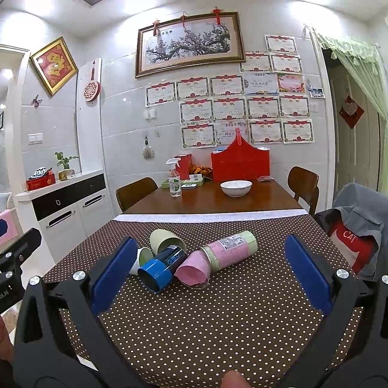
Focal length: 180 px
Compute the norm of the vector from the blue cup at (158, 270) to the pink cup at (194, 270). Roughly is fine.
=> about 7 centimetres
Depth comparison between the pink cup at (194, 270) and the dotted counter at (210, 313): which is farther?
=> the pink cup
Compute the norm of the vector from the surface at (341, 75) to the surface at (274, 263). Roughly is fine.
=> about 253 centimetres
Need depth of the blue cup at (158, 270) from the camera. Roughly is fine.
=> about 35 centimetres
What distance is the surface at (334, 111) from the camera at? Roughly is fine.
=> about 172 centimetres
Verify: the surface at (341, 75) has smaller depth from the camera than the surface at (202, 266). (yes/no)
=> no
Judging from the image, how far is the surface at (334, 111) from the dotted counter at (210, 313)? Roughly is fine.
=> about 264 centimetres
